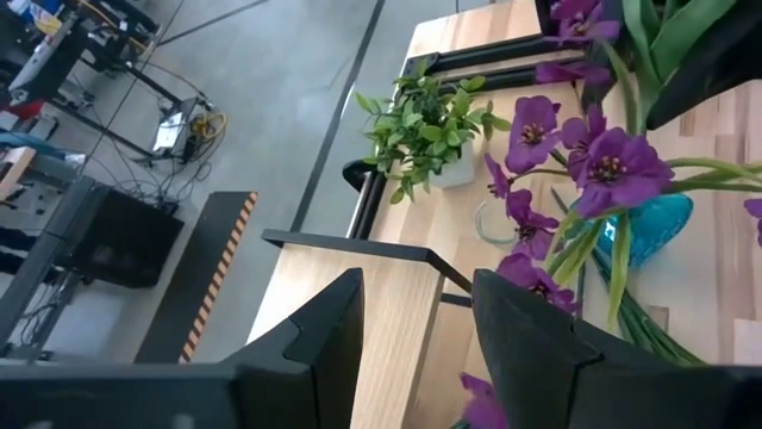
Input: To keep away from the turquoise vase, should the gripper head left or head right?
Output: Left
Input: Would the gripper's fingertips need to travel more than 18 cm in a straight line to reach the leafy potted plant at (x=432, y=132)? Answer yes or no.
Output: Yes
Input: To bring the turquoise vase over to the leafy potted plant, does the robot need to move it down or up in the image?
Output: Up
